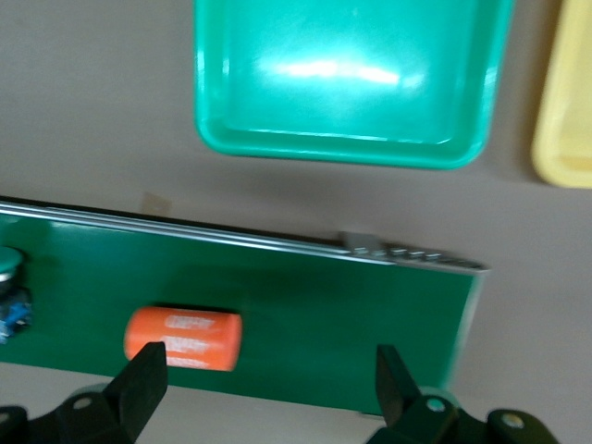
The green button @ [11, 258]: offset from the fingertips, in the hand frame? 231 mm left / 14 mm up / 141 mm forward
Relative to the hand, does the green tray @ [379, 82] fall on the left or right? Right
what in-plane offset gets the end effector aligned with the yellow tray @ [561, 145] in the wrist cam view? 252 mm right / 111 mm up
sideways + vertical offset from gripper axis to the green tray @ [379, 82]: 85 mm right / 167 mm up
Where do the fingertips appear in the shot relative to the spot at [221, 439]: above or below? Above
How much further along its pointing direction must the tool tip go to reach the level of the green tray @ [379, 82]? 175 mm
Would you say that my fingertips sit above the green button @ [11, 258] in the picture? No
